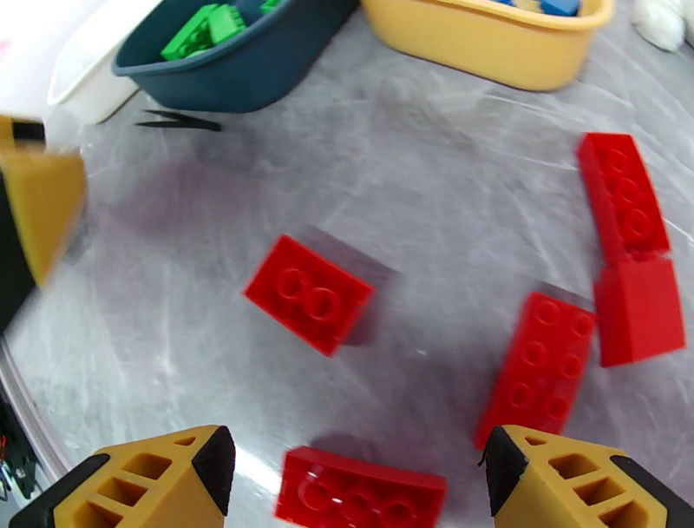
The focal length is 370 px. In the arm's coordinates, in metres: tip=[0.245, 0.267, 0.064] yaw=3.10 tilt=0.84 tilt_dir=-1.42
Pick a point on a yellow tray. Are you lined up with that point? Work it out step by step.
Yellow tray: at (514, 46)
Spot straight below the gripper: (390, 428)
Gap right in the image ≈ 0.077 m
Gap up in the image ≈ 0.166 m
Image right, in the arm's axes = (cos(yaw), sin(yaw)) = (cos(3.10), sin(3.10)) = (-0.999, 0.042)
Image up, in the arm's axes = (-sin(yaw), cos(yaw)) = (-0.042, -0.999)
Move = gap right * image right + gap up * image up = 0.077 * (-0.999, 0.042) + 0.166 * (-0.042, -0.999) = (-0.084, -0.163) m
New position = tip + move = (0.245, 0.267) + (-0.084, -0.163) = (0.161, 0.104) m
Length of the move = sqrt((-0.084)^2 + (-0.163)^2) = 0.183 m
Lined up (within 0.02 m)? 0.183 >= 0.02, so no
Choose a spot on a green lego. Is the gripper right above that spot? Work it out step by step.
Green lego: at (225, 21)
Spot straight below the gripper: (390, 428)
Gap right in the image ≈ -0.105 m
Gap up in the image ≈ 0.263 m
Image right, in the arm's axes = (cos(yaw), sin(yaw)) = (cos(3.10), sin(3.10)) = (-0.999, 0.042)
Image up, in the arm's axes = (-sin(yaw), cos(yaw)) = (-0.042, -0.999)
Move = gap right * image right + gap up * image up = -0.105 * (-0.999, 0.042) + 0.263 * (-0.042, -0.999) = (0.094, -0.267) m
New position = tip + move = (0.245, 0.267) + (0.094, -0.267) = (0.339, 0.000) m
Length of the move = sqrt(0.094^2 + (-0.267)^2) = 0.283 m
Lined up (within 0.02 m)? 0.283 >= 0.02, so no
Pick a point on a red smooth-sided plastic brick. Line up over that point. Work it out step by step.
Red smooth-sided plastic brick: at (311, 295)
Spot straight below the gripper: (390, 428)
Gap right in the image ≈ -0.027 m
Gap up in the image ≈ 0.054 m
Image right, in the arm's axes = (cos(yaw), sin(yaw)) = (cos(3.10), sin(3.10)) = (-0.999, 0.042)
Image up, in the arm's axes = (-sin(yaw), cos(yaw)) = (-0.042, -0.999)
Move = gap right * image right + gap up * image up = -0.027 * (-0.999, 0.042) + 0.054 * (-0.042, -0.999) = (0.025, -0.055) m
New position = tip + move = (0.245, 0.267) + (0.025, -0.055) = (0.270, 0.212) m
Length of the move = sqrt(0.025^2 + (-0.055)^2) = 0.060 m
Lined up to begin with (within 0.02 m)? 0.060 >= 0.02, so no
